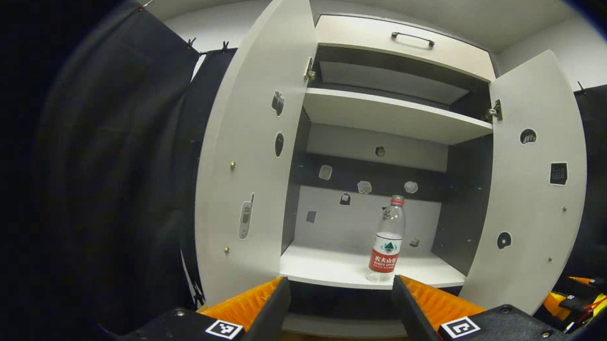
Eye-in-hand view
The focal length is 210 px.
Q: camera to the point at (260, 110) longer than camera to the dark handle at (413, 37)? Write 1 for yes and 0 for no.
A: 0
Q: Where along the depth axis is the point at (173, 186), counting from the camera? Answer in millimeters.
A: Approximately 848 millimeters.
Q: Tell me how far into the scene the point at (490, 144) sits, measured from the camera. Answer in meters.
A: I'd say 0.371 meters.
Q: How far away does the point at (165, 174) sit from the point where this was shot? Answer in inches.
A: Close to 31.9 inches.
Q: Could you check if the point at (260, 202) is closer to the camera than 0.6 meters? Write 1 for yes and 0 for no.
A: 1
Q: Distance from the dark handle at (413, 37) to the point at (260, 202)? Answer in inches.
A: The distance is about 23.2 inches.
